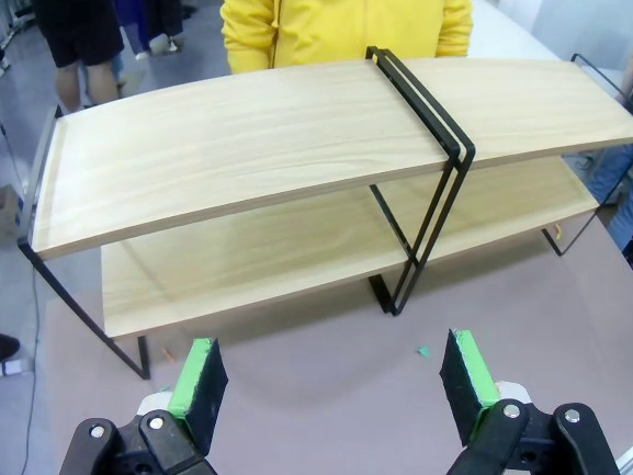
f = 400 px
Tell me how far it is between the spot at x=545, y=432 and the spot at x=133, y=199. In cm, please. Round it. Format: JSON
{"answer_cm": 33}
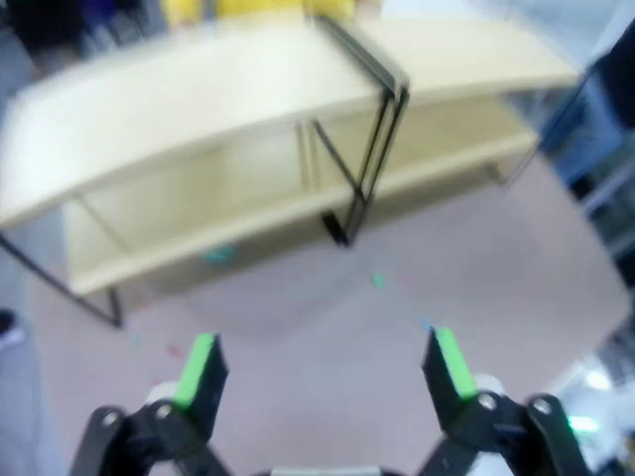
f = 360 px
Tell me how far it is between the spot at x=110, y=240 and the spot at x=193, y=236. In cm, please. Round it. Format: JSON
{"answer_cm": 12}
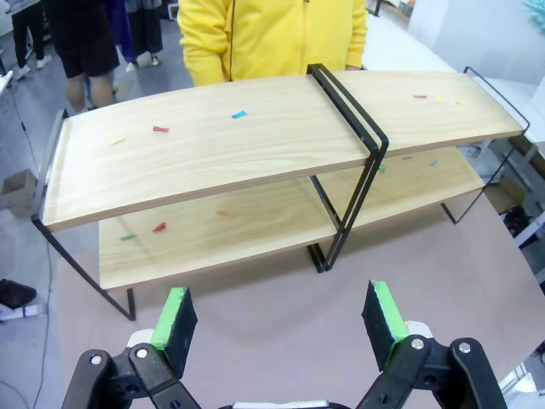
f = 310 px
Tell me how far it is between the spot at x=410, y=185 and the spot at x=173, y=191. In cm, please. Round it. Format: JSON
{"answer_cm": 47}
